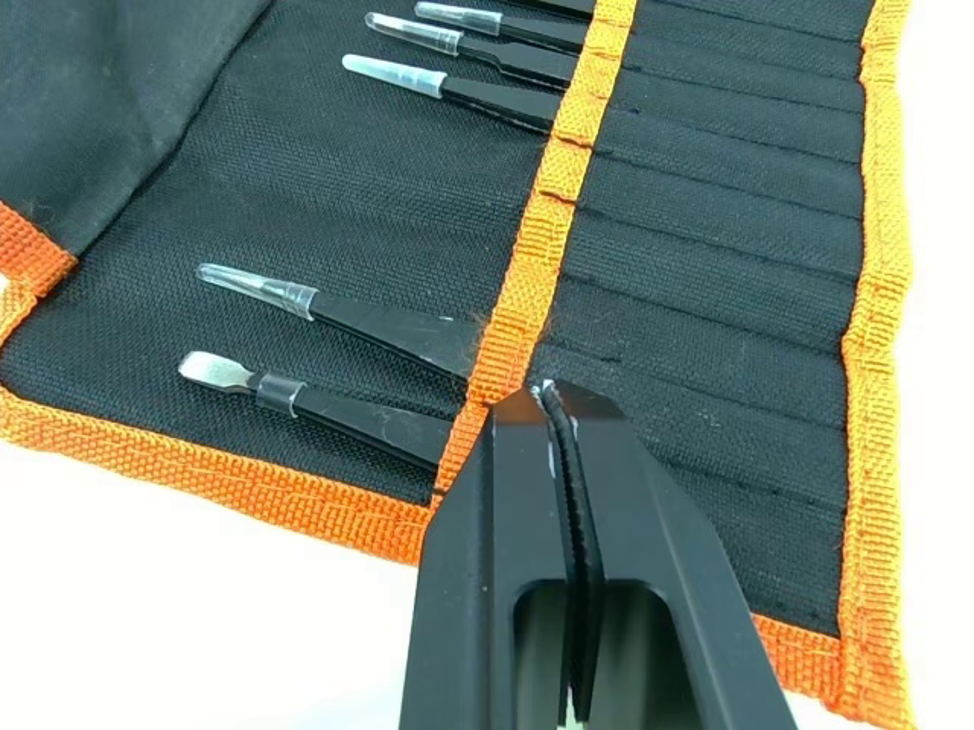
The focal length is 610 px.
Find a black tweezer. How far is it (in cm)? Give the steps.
Pixel: (525, 107)
Opposite edges: (379, 79), (555, 114)
Span in pixels = sqrt((555 - 379)^2 + (114 - 79)^2) = 179 px
Actual span: about 3.8 cm
Distance = focal length * actual span / span in pixels = 610 * 3.8 / 179 = 12.9 cm
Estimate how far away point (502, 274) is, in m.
0.110
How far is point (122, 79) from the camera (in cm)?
12.1
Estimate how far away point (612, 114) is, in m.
0.124
